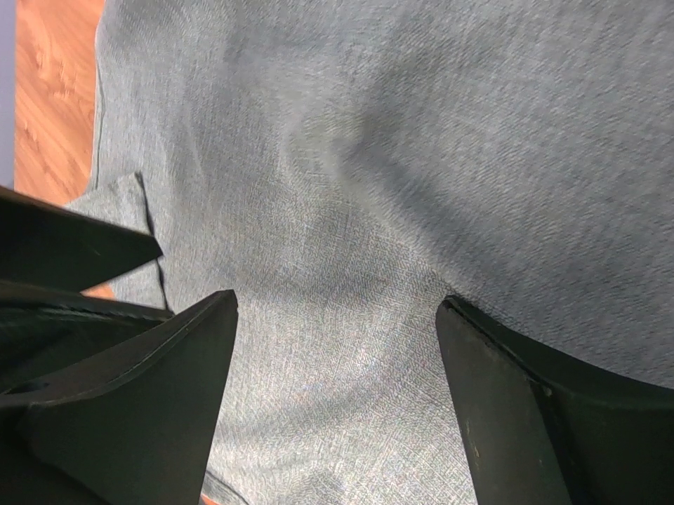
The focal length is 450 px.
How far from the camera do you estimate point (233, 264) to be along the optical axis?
0.766 feet

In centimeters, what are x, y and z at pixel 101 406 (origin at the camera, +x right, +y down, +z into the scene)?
(-3.6, 2.3, 6.9)

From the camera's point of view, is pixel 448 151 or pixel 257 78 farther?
pixel 257 78

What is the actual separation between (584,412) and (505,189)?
0.272 feet

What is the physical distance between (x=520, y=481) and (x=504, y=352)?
0.025 m

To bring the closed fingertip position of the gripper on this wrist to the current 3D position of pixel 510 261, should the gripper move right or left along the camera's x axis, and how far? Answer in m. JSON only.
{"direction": "right", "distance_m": 0.051}

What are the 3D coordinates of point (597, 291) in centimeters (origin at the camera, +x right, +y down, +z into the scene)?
(7.0, 1.0, 12.0)

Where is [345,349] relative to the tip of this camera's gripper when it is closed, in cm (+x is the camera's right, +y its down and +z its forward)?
(0.2, 2.4, 3.8)

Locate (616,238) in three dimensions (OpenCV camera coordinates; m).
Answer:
(0.072, -0.004, 0.115)

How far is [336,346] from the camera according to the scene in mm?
191

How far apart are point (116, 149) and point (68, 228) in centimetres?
12.3

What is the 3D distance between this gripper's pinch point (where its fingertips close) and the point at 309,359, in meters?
0.064

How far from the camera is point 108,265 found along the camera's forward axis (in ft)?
0.725

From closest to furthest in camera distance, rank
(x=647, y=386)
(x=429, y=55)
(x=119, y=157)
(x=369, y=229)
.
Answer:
(x=647, y=386) → (x=429, y=55) → (x=369, y=229) → (x=119, y=157)

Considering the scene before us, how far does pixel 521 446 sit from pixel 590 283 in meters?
0.057

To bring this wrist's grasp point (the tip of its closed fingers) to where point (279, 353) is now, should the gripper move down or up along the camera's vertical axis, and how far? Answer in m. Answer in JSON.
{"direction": "down", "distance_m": 0.032}

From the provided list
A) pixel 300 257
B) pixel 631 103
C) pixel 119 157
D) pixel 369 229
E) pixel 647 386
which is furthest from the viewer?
pixel 119 157

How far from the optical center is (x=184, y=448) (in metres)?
0.104

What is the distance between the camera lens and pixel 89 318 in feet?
0.472

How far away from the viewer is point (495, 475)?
0.102m

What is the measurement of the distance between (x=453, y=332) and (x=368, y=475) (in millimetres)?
87

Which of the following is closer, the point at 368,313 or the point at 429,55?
the point at 429,55

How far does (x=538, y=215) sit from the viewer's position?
0.128m

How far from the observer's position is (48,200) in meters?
0.425

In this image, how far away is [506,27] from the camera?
0.415 ft

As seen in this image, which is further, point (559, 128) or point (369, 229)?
point (369, 229)

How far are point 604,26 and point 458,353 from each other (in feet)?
0.310
